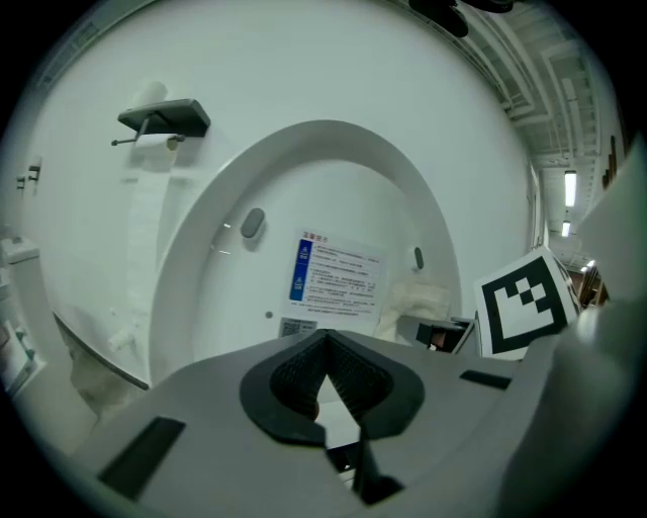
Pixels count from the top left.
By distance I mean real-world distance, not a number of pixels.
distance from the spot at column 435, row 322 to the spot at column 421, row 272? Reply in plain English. Around 146 millimetres, point to point.
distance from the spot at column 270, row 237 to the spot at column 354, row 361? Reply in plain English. Around 159 millimetres, point to point.
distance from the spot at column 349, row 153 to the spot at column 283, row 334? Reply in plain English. Around 289 millimetres, point to point.
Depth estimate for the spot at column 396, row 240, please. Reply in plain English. 244 millimetres, roughly.
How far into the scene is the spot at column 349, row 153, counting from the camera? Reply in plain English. The camera is 219 millimetres from the spot at column 349, row 153.
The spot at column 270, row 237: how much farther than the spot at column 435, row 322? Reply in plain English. Around 48 millimetres deeper.
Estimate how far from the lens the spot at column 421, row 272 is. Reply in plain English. About 257 millimetres from the camera.
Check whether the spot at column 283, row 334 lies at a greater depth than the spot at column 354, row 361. Yes.
